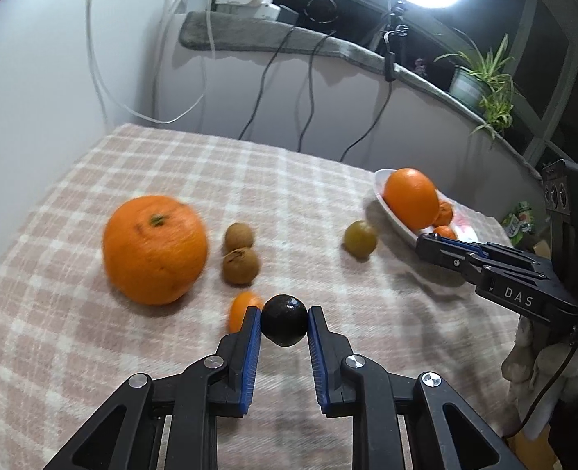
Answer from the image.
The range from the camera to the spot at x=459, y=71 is 19 inches.
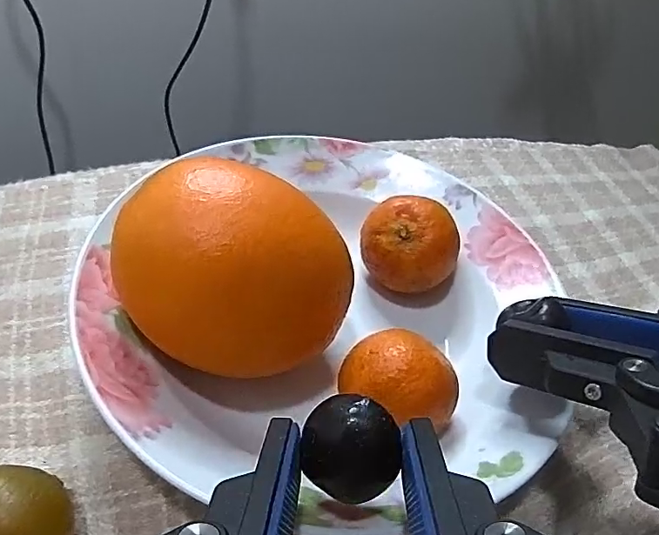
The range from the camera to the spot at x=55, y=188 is 10 inches.
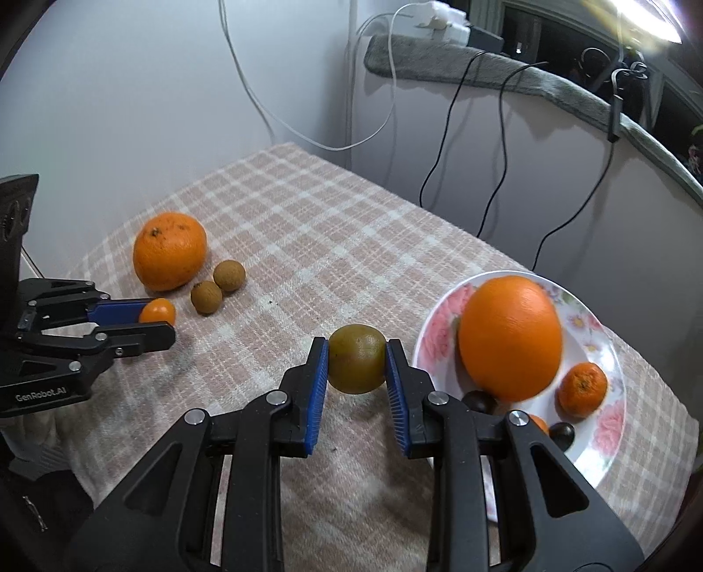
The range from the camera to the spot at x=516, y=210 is 15 inches.
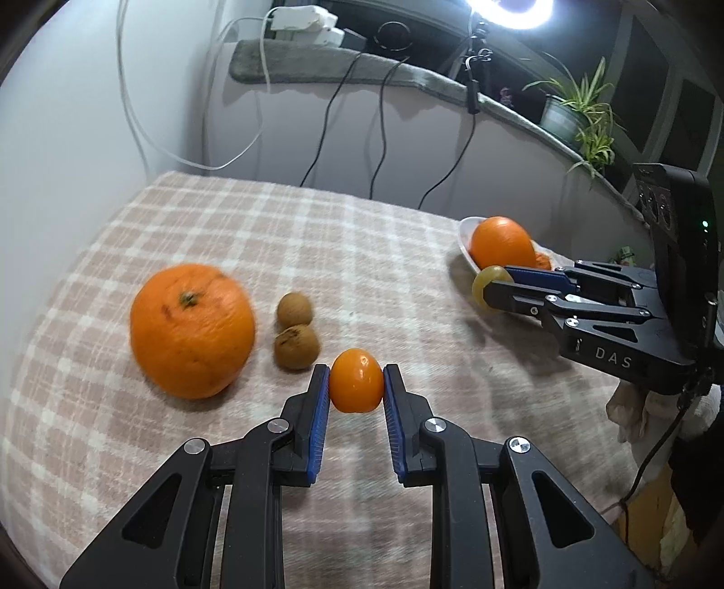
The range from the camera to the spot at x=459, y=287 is 10 inches.
